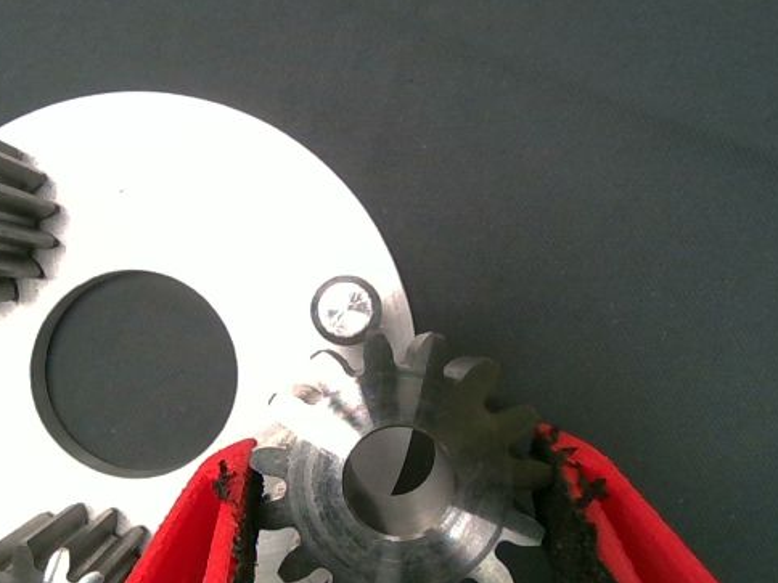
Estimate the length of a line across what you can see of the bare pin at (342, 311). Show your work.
True size ~ 1.4 cm
Opposite edges: (321, 333), (370, 284)
Size in the image = sqrt((370 - 321)**2 + (333 - 284)**2) = 69 px
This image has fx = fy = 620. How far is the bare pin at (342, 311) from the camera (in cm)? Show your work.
Depth = focal length * true size / size in the image = 620 * 1.4 / 69 = 12.6 cm
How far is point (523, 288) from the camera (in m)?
0.160
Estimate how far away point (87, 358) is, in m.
0.159
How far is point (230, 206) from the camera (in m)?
0.153
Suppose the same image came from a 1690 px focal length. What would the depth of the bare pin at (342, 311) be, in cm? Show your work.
Depth = focal length * true size / size in the image = 1690 * 1.4 / 69 = 34.3 cm
